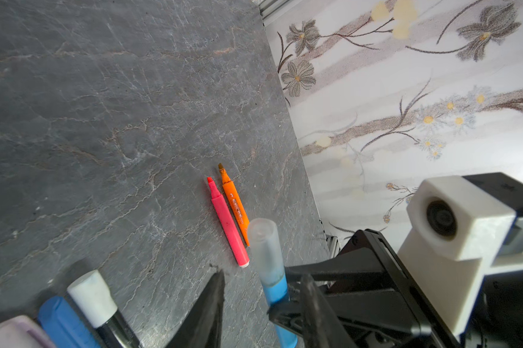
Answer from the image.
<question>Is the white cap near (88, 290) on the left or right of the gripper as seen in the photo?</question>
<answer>Left</answer>
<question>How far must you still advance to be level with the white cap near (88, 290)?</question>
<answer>1.8 centimetres</answer>
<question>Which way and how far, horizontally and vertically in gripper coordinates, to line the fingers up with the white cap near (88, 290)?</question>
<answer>Left: 11.1 centimetres, then down: 3.5 centimetres</answer>
